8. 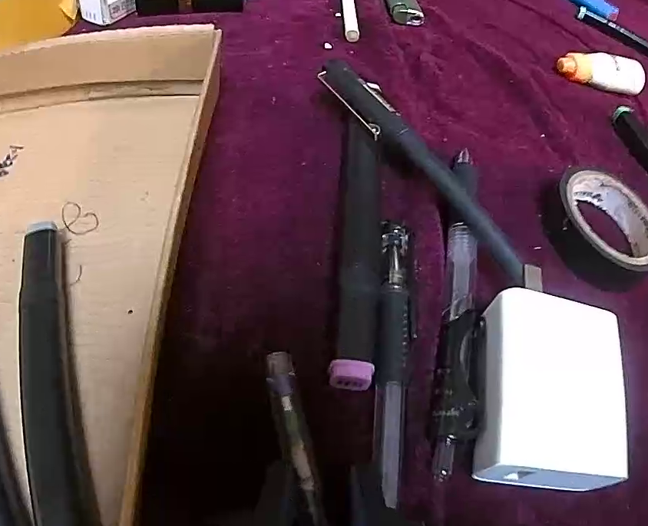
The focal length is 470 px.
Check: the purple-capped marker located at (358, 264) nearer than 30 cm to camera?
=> yep
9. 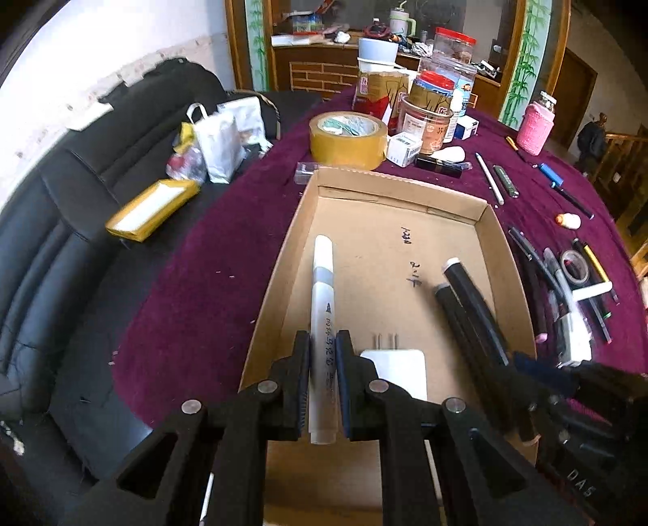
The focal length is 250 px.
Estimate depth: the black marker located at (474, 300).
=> 14.3 cm
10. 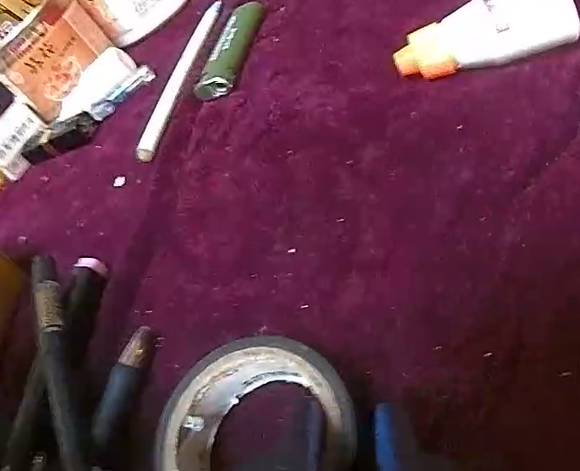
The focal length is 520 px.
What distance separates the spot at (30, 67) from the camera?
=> 32.2 cm
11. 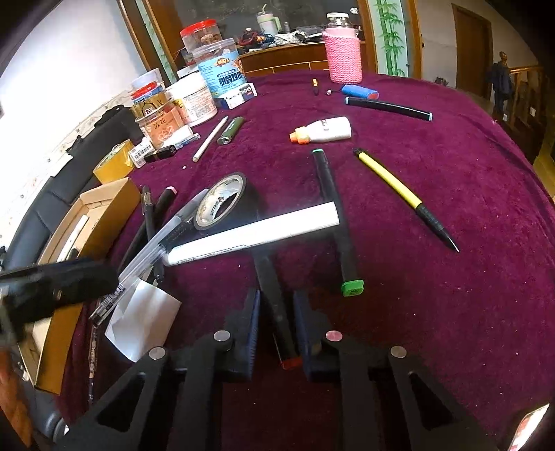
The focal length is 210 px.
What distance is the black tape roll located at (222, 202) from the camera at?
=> 18.6 cm
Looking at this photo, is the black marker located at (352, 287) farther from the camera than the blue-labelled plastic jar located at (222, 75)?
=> nope
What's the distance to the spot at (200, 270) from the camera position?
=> 16.2 cm
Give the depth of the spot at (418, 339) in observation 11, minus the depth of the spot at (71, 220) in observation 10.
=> -17.8 cm
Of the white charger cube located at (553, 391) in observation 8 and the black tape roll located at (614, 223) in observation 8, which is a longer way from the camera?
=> the black tape roll
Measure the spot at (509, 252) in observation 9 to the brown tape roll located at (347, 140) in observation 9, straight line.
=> 22.5 cm
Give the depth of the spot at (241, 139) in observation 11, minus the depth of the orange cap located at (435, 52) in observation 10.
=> 9.6 cm
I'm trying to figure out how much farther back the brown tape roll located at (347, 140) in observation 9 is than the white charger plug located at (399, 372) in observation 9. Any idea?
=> 13.0 cm
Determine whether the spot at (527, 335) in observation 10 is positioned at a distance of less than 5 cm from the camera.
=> nope
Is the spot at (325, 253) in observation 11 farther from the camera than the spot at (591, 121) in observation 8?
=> nope
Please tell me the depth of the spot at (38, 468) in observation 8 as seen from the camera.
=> 10.1 cm
